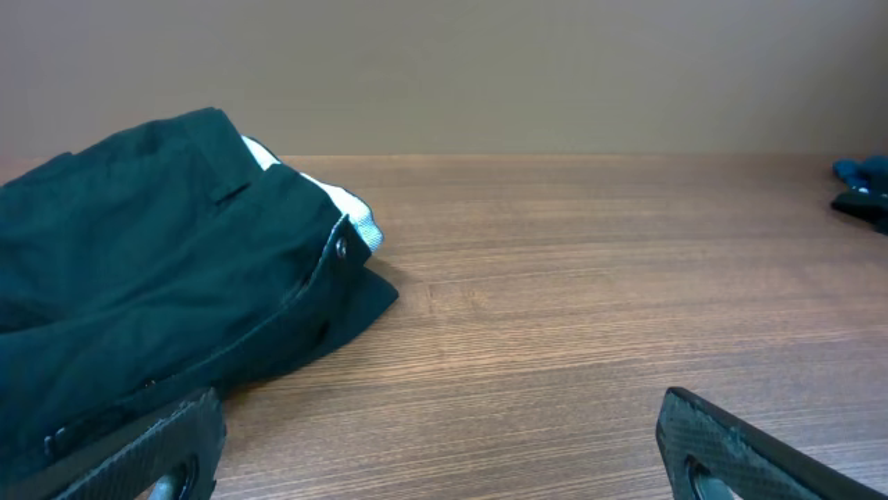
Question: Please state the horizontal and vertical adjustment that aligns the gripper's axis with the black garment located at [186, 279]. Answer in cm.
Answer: Left: 15.1 centimetres, then down: 5.8 centimetres

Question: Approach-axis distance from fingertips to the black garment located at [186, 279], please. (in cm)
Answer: About 15.7 centimetres

